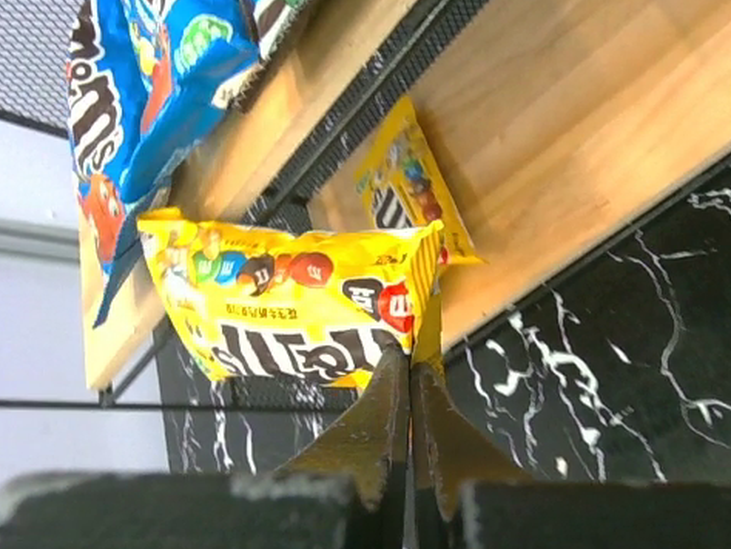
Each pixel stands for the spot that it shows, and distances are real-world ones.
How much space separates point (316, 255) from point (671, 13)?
197 mm

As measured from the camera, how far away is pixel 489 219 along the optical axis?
30.3cm

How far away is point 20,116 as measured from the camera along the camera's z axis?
32.9cm

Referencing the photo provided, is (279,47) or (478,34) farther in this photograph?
(478,34)

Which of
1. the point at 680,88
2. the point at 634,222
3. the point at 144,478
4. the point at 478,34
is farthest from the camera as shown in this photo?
the point at 478,34

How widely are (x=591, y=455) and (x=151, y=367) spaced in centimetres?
50.9

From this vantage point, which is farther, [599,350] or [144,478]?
[599,350]

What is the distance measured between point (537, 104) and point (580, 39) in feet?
0.112

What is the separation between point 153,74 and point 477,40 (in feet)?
0.631

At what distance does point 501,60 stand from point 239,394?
33.0cm

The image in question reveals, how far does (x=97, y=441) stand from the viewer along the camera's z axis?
623 mm

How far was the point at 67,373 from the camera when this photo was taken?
643 millimetres

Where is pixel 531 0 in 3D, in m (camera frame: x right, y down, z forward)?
(0.083, -0.137, 0.301)

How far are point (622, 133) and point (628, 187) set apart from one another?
0.024 meters

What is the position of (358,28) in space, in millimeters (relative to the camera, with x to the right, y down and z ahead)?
(-1, -59, 148)

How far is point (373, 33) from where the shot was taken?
0.147 metres

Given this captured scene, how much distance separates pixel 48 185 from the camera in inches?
25.61

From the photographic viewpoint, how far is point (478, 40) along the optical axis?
0.326m

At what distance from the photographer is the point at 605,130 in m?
0.259

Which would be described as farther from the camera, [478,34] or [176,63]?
[478,34]

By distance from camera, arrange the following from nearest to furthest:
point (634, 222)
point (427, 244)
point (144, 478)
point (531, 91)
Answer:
point (144, 478) → point (427, 244) → point (634, 222) → point (531, 91)

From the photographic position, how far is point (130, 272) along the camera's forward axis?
0.233m

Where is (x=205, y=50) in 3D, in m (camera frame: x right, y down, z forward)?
(-0.040, -0.057, 0.159)
